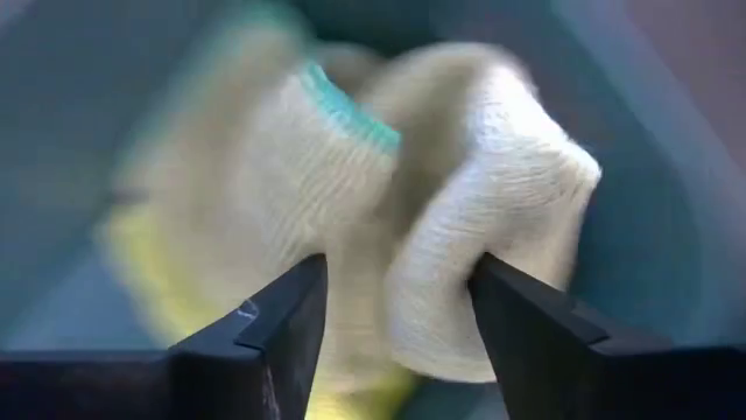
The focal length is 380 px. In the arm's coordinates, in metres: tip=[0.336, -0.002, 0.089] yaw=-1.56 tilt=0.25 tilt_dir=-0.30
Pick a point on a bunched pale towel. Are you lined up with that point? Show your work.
Bunched pale towel: pixel (466, 210)
Spot straight below the gripper: (409, 275)
Offset right in the picture ≈ 0.013 m
Offset up in the picture ≈ 0.019 m
Picture right, in the arm's axes = (cos(yaw), sin(yaw)) = (cos(-1.56), sin(-1.56)) = (0.011, -1.000)
Picture up, in the arm's axes = (-sin(yaw), cos(yaw)) = (1.000, 0.011)
Move = offset right · picture right + offset up · picture up = 0.013 · (0.011, -1.000) + 0.019 · (1.000, 0.011) = (0.019, -0.013) m
Goal = tip + move = (0.336, -0.002) + (0.019, -0.013) = (0.355, -0.015) m
Distance to move = √(0.019² + (-0.013)²) = 0.023 m
Lined up (within 0.02 m)? 0.023 ≥ 0.02, so no
